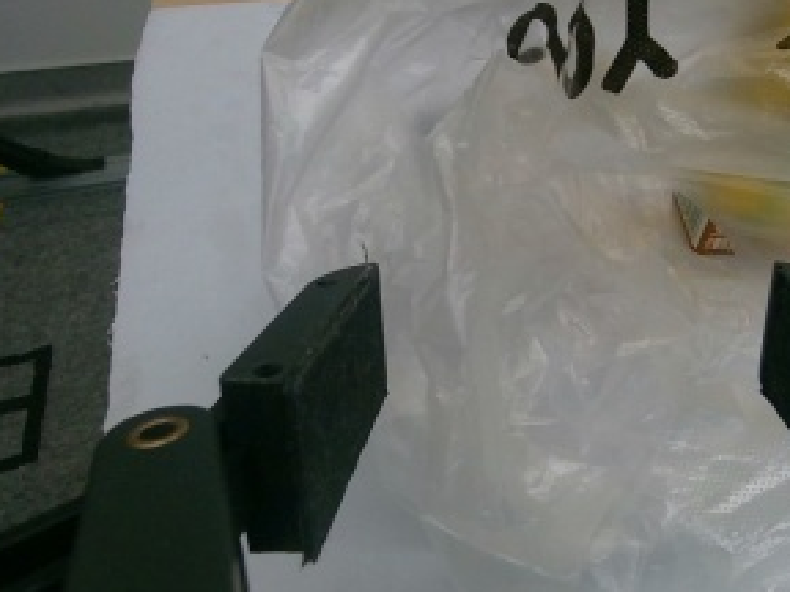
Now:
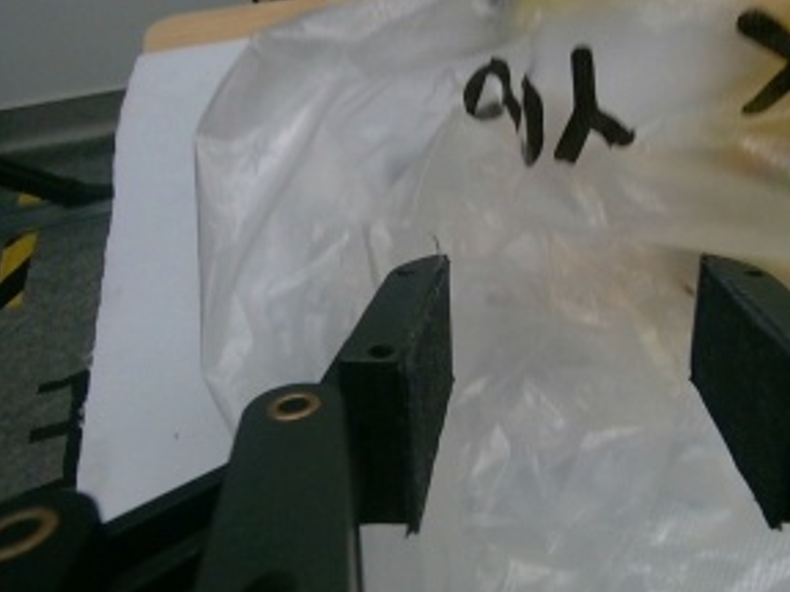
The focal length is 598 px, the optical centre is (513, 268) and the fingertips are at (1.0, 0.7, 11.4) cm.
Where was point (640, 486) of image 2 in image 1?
[664, 399]
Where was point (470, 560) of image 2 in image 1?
[512, 454]
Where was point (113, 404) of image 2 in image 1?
[141, 326]
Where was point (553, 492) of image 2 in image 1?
[589, 396]
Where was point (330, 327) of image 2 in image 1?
[375, 247]
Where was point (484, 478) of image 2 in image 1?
[524, 383]
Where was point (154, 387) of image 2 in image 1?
[180, 312]
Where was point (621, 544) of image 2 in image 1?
[646, 448]
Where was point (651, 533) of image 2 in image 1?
[672, 440]
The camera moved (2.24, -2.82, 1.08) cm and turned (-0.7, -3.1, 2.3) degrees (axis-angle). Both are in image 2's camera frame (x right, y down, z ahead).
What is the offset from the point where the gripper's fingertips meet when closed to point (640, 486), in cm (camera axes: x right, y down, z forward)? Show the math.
In image 1: (664, 399)
Lens distortion: small
With the camera's turn undone = (664, 399) rotated by (0.7, 3.1, -2.3) degrees = (704, 386)
Disparity in y = 386 − 486 = -100 px
Pixels from centre = 386 − 268 = 118 px
Depth = (focal length × move down − pixels from centre × move ahead) ÷ disparity = (598 × (-2.82) − 118 × 1.08) ÷ (-100) = (-1686.36 − 127.44) ÷ (-100) = -1813.8 ÷ (-100) = 18.1 cm
Right of the camera = (x − centre x) × depth ÷ focal length = (640 − 513) × 18.1 ÷ 598 = 3.8 cm
Down from the camera = (y − centre y) × depth ÷ focal length = (486 − 268) × 18.1 ÷ 598 = 6.6 cm
Offset = (right, down, depth) − fingertips = (3.8, 6.6, 18.1) − (1.0, 0.7, 11.4) = (2.8, 5.9, 6.7) cm
Would the fingertips close on that exact spot? no
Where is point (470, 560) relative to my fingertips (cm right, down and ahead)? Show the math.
In image 1: (512, 454)
Lens distortion: small
With the camera's turn undone = (512, 454) rotated by (0.7, 3.1, -2.3) degrees = (552, 446)
Disparity in y = 446 − 560 = -114 px
Pixels from centre = 446 − 268 = 178 px
Depth = (focal length × move down − pixels from centre × move ahead) ÷ disparity = (598 × (-2.82) − 178 × 1.08) ÷ (-114) = (-1686.36 − 192.24) ÷ (-114) = -1878.6 ÷ (-114) = 16.5 cm
Right of the camera = (x − centre x) × depth ÷ focal length = (470 − 513) × 16.5 ÷ 598 = -1.2 cm
Down from the camera = (y − centre y) × depth ÷ focal length = (560 − 268) × 16.5 ÷ 598 = 8.1 cm
Offset = (right, down, depth) − fingertips = (-1.2, 8.1, 16.5) − (1.0, 0.7, 11.4) = (-2.2, 7.4, 5.1) cm
Would the fingertips close on that exact spot? no
